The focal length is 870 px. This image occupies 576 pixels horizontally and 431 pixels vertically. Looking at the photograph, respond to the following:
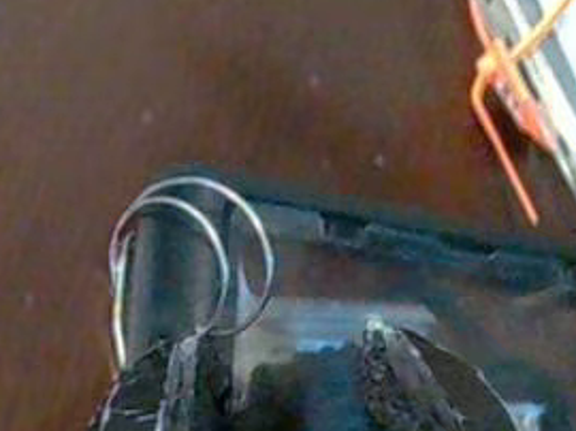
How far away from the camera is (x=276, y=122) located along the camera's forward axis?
0.153 metres

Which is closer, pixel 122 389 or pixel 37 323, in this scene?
pixel 122 389

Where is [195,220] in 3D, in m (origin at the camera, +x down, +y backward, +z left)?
(0.001, -0.128, 0.014)

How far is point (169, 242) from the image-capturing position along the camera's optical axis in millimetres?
125

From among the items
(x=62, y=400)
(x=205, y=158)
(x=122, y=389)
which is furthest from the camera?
(x=205, y=158)

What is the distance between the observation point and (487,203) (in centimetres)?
17.1

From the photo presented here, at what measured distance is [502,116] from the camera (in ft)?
0.595

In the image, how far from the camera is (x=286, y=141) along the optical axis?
152mm

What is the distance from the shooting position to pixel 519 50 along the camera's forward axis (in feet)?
0.593

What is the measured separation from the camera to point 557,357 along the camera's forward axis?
0.159 m

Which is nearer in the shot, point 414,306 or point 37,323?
point 37,323

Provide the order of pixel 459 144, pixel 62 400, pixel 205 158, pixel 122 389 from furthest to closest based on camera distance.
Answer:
pixel 459 144, pixel 205 158, pixel 62 400, pixel 122 389

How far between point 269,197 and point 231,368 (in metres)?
0.028

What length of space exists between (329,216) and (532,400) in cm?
4.9

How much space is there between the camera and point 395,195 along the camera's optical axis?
0.161 metres

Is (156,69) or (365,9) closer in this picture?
(156,69)

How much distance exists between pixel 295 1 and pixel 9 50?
0.057 m

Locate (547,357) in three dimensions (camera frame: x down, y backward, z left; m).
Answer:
(0.025, -0.158, -0.045)

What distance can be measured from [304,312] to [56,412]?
0.041 metres

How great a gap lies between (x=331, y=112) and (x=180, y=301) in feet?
0.176

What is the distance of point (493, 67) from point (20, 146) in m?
0.098

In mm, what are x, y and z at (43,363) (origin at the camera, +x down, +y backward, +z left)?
(20, -116, 34)

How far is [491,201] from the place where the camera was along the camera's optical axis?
172 mm
